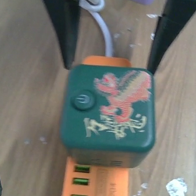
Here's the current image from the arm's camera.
Question: Of the spot at (88, 103) and the spot at (1, 14), is the latter farther from the camera? Return a boolean.
Answer: True

Question: Is the plug seen at (110, 114) at less than 31 cm from the camera? Return a boolean.
Answer: True

Question: How distant is the plug seen at (110, 114) from the spot at (82, 90), in centimeters? Leave out the unit.
Answer: 2.2

Question: Does the spot at (52, 78) appear closer to the camera than the spot at (181, 174) in this picture? Return a boolean.
Answer: False

Question: Distance of the spot at (57, 81) from camera < 20 cm? Return a boolean.
Answer: False

Question: the camera and the spot at (82, 90) less than 30 cm apart? Return a boolean.
Answer: True

Question: What depth would a depth sensor at the camera report for the spot at (182, 82), in centimeters? Leave out the unit.
Answer: 25.1

